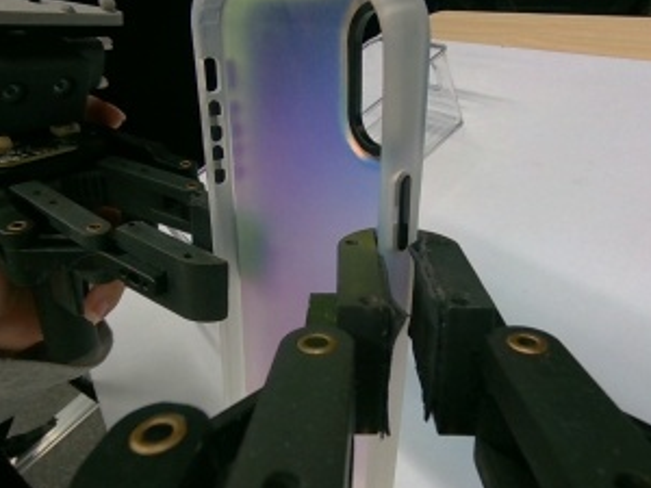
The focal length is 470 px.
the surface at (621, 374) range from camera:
8.7 in
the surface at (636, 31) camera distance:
16.6 in
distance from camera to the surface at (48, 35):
7.4 in
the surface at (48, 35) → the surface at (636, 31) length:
18.9 in
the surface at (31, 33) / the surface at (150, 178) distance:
2.8 in
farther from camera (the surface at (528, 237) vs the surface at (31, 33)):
The surface at (528, 237)
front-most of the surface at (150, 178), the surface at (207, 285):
The surface at (207, 285)
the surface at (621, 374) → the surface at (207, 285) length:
8.0 in
